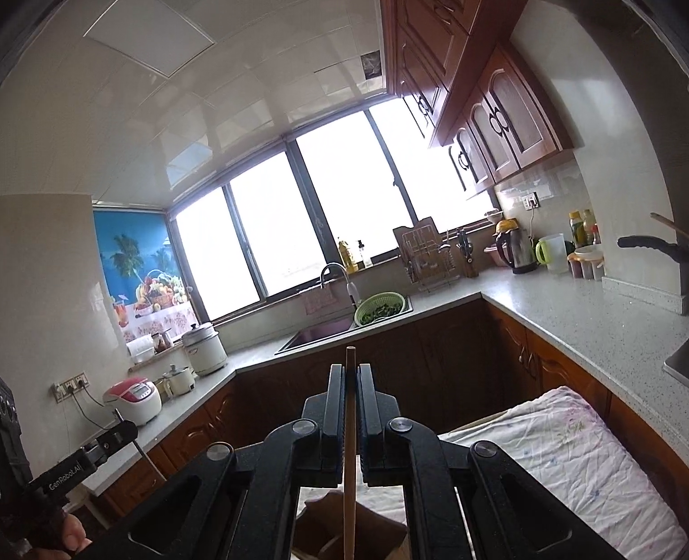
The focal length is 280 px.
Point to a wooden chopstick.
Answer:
(348, 477)

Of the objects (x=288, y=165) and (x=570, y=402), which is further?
(x=288, y=165)

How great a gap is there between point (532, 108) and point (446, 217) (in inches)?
51.82

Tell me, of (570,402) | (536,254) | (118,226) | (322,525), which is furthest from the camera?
(118,226)

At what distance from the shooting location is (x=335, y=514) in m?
0.231

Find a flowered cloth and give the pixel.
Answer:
[579, 450]

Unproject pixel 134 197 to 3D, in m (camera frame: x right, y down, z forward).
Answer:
(-1.735, -0.724, 1.740)

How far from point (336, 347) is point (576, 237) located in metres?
1.273

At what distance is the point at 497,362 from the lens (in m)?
1.201

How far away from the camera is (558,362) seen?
557 millimetres

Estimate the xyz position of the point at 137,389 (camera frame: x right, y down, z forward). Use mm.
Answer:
(-1000, 504, 977)

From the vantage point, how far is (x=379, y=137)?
6.335 ft

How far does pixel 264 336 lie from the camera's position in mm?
2076

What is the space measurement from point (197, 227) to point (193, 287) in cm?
56.0

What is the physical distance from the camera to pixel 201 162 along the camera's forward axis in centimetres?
186.2

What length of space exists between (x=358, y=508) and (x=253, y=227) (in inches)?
88.44

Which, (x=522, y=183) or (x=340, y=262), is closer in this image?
(x=522, y=183)

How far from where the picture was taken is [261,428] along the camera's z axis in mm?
1491

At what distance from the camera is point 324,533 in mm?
238
